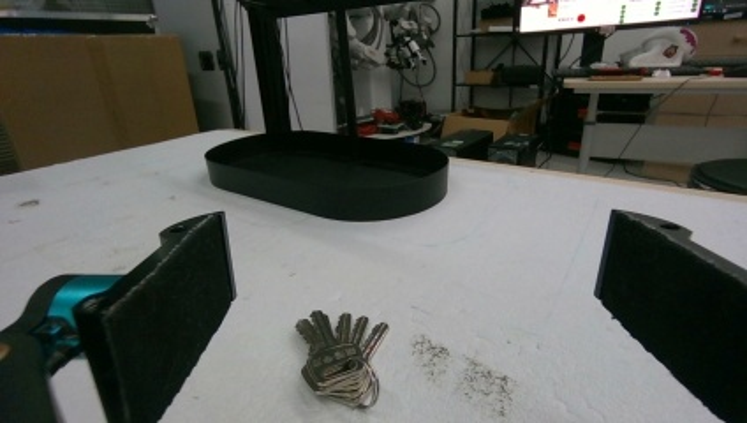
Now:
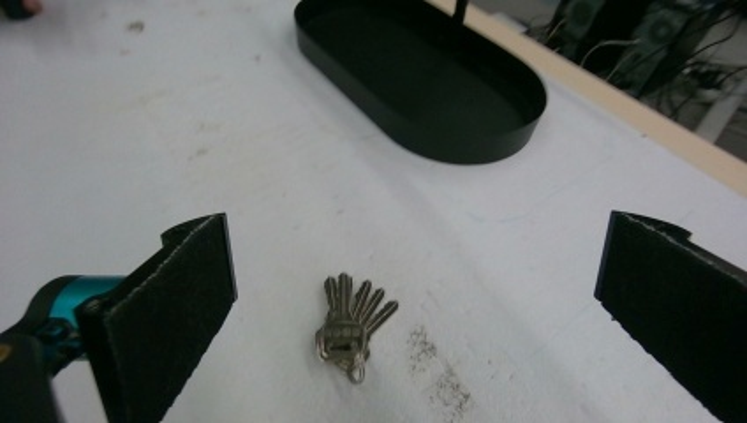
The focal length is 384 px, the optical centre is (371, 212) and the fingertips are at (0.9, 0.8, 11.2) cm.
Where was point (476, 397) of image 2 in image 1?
[514, 375]
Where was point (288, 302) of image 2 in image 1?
[256, 362]
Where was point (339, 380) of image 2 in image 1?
[348, 417]
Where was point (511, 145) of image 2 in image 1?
[435, 191]
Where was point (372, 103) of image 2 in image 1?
[298, 191]
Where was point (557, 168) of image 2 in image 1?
[480, 201]
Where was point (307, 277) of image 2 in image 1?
[273, 332]
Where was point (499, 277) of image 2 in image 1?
[476, 277]
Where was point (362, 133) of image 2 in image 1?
[293, 219]
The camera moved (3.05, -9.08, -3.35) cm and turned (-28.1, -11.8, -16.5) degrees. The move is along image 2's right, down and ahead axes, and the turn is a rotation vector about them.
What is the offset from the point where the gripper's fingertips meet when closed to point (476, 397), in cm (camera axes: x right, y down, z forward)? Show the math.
Match in image 1: (514, 375)
Lens distortion: small
Without the rotation = (514, 375) rotated by (28.1, 11.8, 16.5) degrees = (565, 229)
Parallax in y = 229 - 397 = -168 px
Pixels from centre = 229 - 212 = 17 px
Depth = (focal length * move down - pixels from centre * move ahead) / parallax = (384 * (-9.08) - 17 * (-3.35)) / (-168) = (-3486.72 - (-56.95)) / (-168) = -3429.77 / (-168) = 20.4 cm
Right of the camera = (x - centre x) * depth / focal length = (476 - 371) * 20.4 / 384 = 5.6 cm
Down from the camera = (y - centre y) * depth / focal length = (397 - 212) * 20.4 / 384 = 9.8 cm
From the fingertips = (right, down, depth) - fingertips = (5.6, 9.8, 20.4) - (0.9, 0.8, 11.2) = (4.7, 9.0, 9.2) cm
Would closing now pinch that exact spot? no
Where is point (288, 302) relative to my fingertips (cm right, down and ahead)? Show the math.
Match in image 1: (256, 362)
Lens distortion: small
Without the rotation = (256, 362) rotated by (28.1, 11.8, 16.5) degrees = (334, 142)
Parallax in y = 142 - 302 = -160 px
Pixels from centre = 142 - 212 = -70 px
Depth = (focal length * move down - pixels from centre * move ahead) / parallax = (384 * (-9.08) - (-70) * (-3.35)) / (-160) = (-3486.72 - 234.5) / (-160) = -3721.22 / (-160) = 23.3 cm
Right of the camera = (x - centre x) * depth / focal length = (288 - 371) * 23.3 / 384 = -5.0 cm
Down from the camera = (y - centre y) * depth / focal length = (302 - 212) * 23.3 / 384 = 5.5 cm
From the fingertips = (right, down, depth) - fingertips = (-5.0, 5.5, 23.3) - (0.9, 0.8, 11.2) = (-5.9, 4.7, 12.1) cm
Would closing now pinch that exact spot? no
